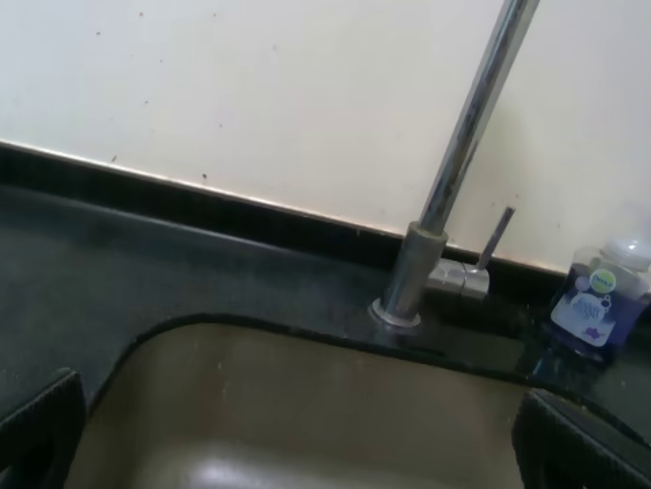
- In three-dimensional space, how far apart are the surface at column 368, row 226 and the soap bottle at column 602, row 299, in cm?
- Roughly 25.4 cm in a straight line.
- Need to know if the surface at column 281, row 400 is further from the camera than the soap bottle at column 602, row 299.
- No
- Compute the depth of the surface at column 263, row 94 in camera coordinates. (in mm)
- I'd estimate 462 mm.
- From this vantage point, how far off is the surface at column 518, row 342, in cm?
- It's roughly 45.3 cm from the lens.
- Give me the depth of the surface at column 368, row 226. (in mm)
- Maybe 521 mm.
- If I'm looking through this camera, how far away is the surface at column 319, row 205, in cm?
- It's 51.2 cm away.
